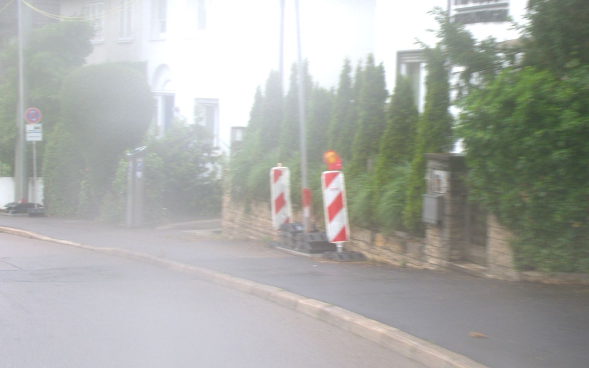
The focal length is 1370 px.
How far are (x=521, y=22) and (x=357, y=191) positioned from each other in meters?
3.92

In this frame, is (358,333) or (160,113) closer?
(358,333)

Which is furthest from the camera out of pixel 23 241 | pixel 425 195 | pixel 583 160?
pixel 23 241

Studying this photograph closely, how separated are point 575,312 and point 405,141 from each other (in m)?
5.39

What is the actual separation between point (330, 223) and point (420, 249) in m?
3.47

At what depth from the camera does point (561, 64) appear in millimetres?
17561

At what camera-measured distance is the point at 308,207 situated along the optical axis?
72.2ft

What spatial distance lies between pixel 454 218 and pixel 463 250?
16.0 inches

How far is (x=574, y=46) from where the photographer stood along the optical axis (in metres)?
14.4

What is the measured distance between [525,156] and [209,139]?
17.9 metres

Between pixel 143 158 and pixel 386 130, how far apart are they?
544 inches

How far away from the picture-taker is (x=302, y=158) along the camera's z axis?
76.0 ft

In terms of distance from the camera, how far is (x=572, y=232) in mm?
14539

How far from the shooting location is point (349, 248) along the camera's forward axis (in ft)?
64.5

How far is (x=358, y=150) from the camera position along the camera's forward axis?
20897 millimetres

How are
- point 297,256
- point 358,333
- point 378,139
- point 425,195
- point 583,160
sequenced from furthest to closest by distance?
point 297,256
point 378,139
point 425,195
point 583,160
point 358,333

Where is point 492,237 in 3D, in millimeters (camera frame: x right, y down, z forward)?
(2383, 635, 16491)

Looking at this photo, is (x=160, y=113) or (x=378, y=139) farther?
(x=160, y=113)

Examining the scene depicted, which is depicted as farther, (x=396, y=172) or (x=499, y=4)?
(x=499, y=4)

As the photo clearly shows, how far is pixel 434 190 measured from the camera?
17.6m

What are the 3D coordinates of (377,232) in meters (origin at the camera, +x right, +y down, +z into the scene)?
(1.17, 0.68, 19.22)

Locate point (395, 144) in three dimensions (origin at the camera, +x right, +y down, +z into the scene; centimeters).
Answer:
(147, -58, 2001)

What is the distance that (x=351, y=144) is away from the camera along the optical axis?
2102cm
